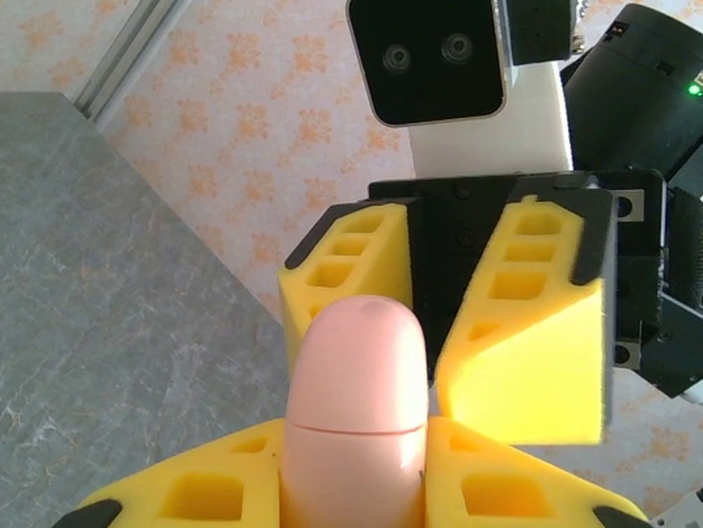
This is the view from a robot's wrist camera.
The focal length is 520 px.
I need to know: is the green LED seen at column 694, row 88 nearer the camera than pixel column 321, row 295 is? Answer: no
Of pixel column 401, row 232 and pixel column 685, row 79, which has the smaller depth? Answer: pixel column 401, row 232
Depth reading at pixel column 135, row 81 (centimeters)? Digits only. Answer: 75.2
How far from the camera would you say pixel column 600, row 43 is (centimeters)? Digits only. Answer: 20.7
